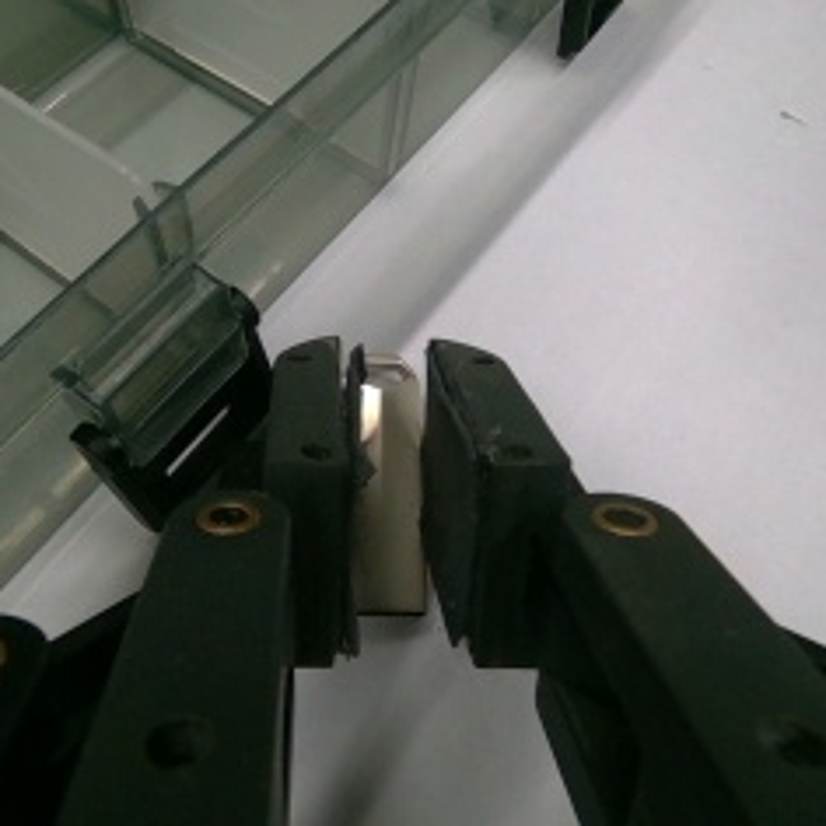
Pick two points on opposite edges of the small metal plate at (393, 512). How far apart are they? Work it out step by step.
True span ≈ 3.4 cm
Edge pixels: (390, 355), (390, 614)
Span in pixels = 614 - 355 = 259 px
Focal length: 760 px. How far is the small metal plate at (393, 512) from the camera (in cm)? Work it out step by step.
Distance from the camera = focal length × true span / span in pixels = 760 × 3.4 / 259 = 10.0 cm
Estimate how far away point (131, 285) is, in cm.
8.2
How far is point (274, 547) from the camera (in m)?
0.062
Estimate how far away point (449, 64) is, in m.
0.127
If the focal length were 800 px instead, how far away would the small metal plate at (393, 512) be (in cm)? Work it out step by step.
Distance from the camera = focal length × true span / span in pixels = 800 × 3.4 / 259 = 10.5 cm
